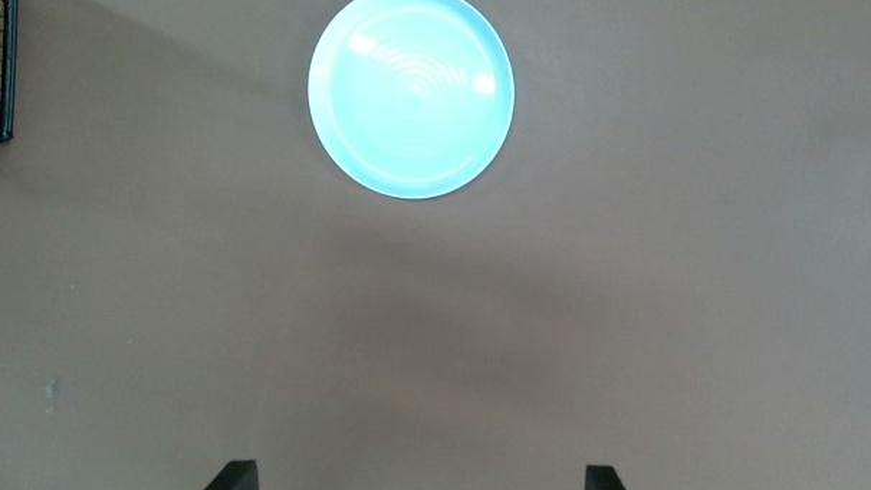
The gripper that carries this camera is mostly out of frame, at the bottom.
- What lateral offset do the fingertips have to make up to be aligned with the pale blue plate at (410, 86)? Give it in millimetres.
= 35 left
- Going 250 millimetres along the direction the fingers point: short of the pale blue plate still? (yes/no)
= Yes
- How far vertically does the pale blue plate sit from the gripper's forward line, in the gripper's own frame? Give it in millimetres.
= 193 up
